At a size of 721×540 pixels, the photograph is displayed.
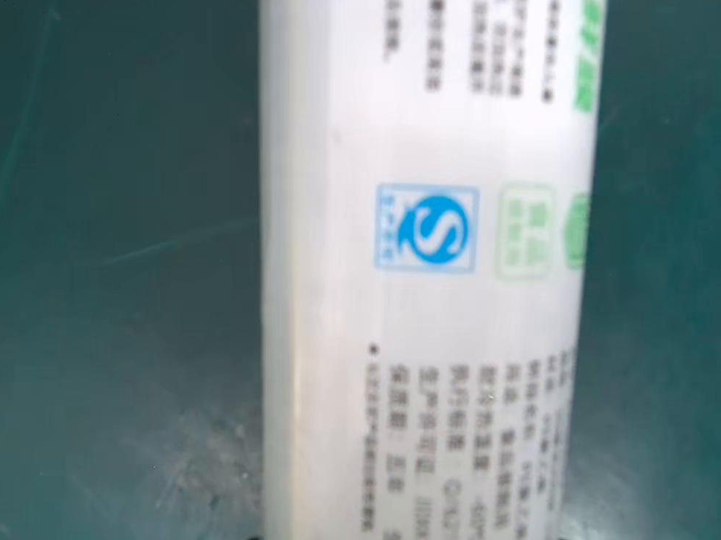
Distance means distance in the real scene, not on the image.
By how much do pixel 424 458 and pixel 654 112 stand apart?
7.5 cm

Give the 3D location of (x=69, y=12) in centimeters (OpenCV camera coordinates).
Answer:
(-5.1, -4.3, 9.6)

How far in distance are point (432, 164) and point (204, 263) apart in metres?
0.056

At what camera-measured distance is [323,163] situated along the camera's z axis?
63mm

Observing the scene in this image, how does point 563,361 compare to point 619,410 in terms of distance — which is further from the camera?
point 619,410

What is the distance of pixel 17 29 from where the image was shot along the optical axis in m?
0.097

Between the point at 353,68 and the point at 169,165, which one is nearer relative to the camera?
the point at 353,68

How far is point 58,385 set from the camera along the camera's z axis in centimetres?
10.5

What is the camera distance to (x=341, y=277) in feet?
0.208

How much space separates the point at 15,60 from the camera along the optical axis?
98 mm

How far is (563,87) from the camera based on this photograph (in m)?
0.061

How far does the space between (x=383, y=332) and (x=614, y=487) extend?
7.4cm

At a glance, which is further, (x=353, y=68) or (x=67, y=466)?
(x=67, y=466)

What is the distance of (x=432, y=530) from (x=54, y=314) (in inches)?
3.28

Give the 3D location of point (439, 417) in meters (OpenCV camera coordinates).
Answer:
(0.011, 0.018, 0.063)

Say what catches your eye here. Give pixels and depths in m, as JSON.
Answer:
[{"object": "white roll", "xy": [421, 323], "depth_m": 0.062}]

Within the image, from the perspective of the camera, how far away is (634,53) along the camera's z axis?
89 millimetres

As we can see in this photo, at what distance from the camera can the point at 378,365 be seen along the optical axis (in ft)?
0.207
